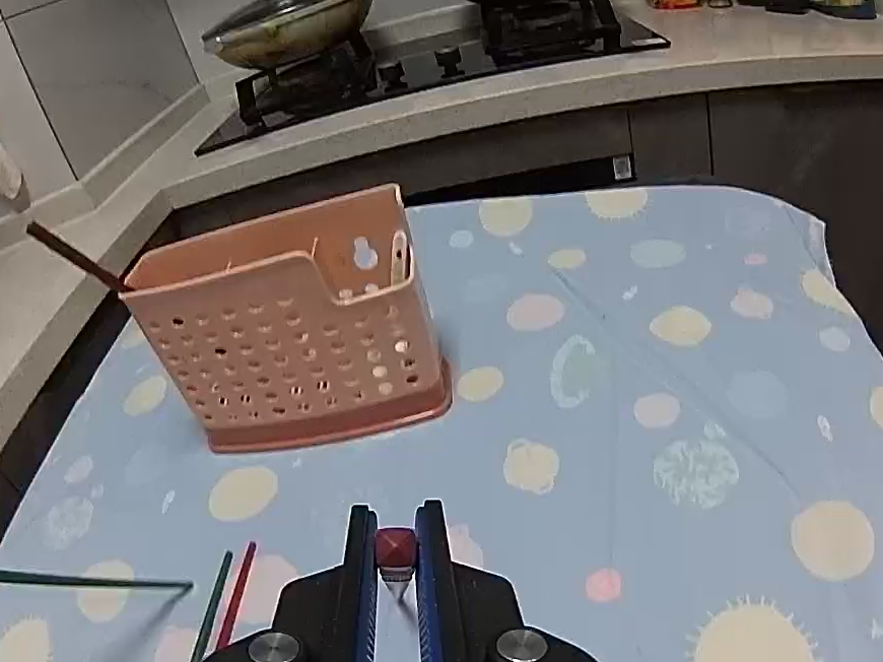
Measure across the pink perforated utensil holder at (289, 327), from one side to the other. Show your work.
Physical size ≈ 15.8 cm
Edge pixels: (255, 219), (315, 444)
Apparent size = √((315 − 255)² + (444 − 219)²) = 233 px
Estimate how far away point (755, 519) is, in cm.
29.2
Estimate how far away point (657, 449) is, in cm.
34.8
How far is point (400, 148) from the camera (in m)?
0.817
